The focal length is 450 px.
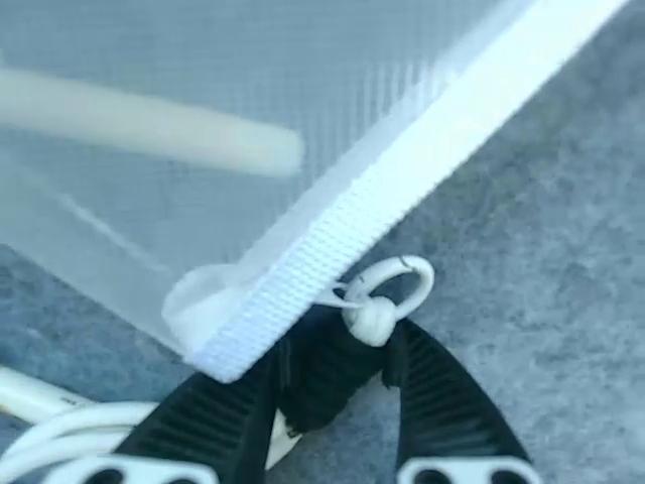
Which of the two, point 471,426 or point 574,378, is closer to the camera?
point 471,426

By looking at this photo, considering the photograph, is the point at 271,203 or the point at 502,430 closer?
the point at 502,430

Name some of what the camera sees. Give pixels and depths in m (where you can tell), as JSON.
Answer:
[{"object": "white zip tape", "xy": [404, 191]}, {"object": "pale stick", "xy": [151, 127], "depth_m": 0.103}]

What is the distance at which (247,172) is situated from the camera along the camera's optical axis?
0.351 ft

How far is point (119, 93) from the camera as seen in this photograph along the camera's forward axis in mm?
100

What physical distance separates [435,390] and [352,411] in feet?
0.16

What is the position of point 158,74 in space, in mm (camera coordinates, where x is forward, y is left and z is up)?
(99, 38, 36)

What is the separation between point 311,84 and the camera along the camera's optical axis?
10.0 cm

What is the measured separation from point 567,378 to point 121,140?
5.26 inches

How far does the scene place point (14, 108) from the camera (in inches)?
3.95

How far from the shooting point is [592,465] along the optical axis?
14.3 centimetres

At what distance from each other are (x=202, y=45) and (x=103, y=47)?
0.02 m

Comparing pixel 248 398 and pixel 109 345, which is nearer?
pixel 248 398

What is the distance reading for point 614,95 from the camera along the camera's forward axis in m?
0.10

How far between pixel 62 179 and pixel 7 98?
0.02m

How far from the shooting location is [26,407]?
122mm

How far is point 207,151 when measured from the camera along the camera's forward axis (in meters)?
0.10

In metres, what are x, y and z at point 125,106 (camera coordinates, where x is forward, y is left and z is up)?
(0.101, 0.046, 0.030)
